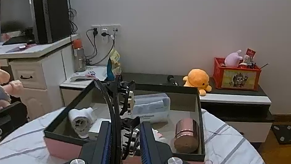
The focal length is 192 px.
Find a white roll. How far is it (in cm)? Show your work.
Pixel: (82, 120)
Endpoints: (70, 124), (94, 122)
Span in the image = √((94 − 70)² + (124 − 122)²) = 24 px
Physical span ≈ 5.0 cm
Distance from the camera = focal length × physical span / span in the image = 192 × 5.0 / 24 = 40.0 cm
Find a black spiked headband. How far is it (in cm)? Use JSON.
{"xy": [114, 130], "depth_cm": 10.7}
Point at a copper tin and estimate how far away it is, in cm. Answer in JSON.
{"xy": [187, 135], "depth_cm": 30.4}
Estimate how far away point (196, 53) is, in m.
1.362
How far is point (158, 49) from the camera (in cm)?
142.9
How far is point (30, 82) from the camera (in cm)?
119.3
